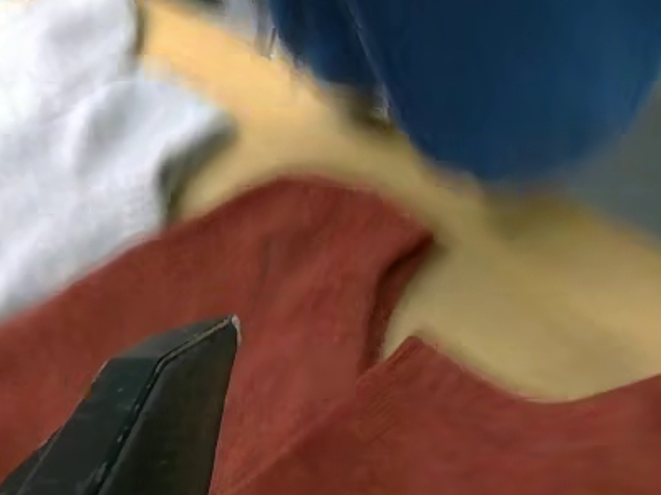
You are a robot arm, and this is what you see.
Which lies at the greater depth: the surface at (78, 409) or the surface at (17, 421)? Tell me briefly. The farther one is the surface at (17, 421).
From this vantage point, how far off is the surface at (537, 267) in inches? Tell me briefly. 7.0 in from the camera.
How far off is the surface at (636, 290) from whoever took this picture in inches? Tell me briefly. It's about 6.5 in away.
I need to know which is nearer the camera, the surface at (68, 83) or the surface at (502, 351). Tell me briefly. The surface at (502, 351) is closer.
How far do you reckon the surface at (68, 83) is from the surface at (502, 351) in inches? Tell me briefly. That's roughly 7.8 in.
